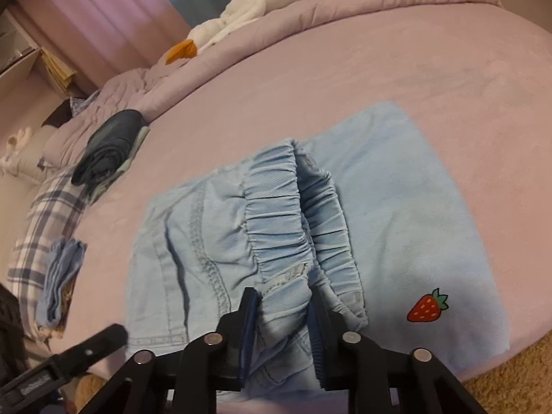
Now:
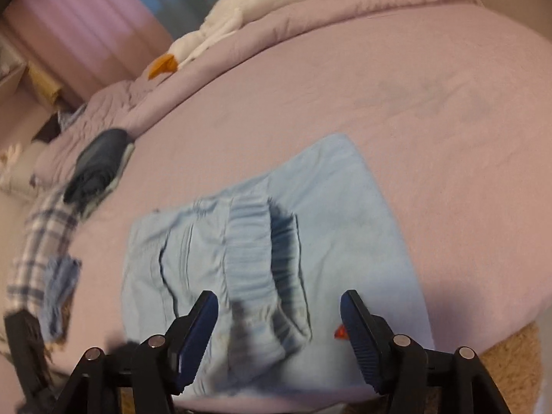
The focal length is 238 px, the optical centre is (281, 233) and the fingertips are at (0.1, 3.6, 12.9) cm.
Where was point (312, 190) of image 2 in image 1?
[367, 153]
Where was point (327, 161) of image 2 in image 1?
[382, 125]
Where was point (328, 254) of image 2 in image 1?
[391, 225]
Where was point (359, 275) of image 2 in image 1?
[432, 248]
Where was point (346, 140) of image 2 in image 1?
[398, 108]
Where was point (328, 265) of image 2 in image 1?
[393, 237]
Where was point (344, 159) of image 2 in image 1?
[399, 125]
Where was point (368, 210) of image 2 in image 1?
[430, 179]
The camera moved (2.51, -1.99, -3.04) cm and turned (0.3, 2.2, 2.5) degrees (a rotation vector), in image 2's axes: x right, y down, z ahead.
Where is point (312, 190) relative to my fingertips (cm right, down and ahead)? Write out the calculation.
In image 1: (367, 153)
Lens distortion: too large to triangulate
Depth ≈ 18.1 cm
Right of the camera = (x − centre x) × depth ÷ focal length = (312 − 281) × 18.1 ÷ 238 = 2.4 cm
Down from the camera = (y − centre y) × depth ÷ focal length = (190 − 233) × 18.1 ÷ 238 = -3.3 cm
Offset = (right, down, depth) − fingertips = (2.4, -3.3, 18.1) − (0.1, 3.6, 12.9) = (2.3, -6.9, 5.2) cm
Would the fingertips close on that exact spot? no
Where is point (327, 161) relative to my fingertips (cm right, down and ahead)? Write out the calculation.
In image 1: (382, 125)
Lens distortion: too large to triangulate
Depth ≈ 18.1 cm
Right of the camera ≈ 3.6 cm
Down from the camera ≈ -5.7 cm
Offset = (right, down, depth) − fingertips = (3.6, -5.7, 18.1) − (0.1, 3.6, 12.9) = (3.5, -9.3, 5.2) cm
Would the fingertips close on that exact spot? no
